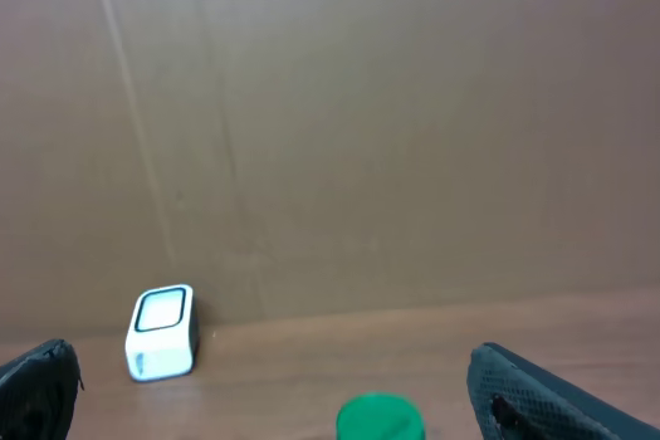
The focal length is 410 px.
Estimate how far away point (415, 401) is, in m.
0.429
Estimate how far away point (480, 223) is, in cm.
57.4
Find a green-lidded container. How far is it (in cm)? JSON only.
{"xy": [379, 416], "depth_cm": 30.9}
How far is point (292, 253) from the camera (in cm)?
63.7
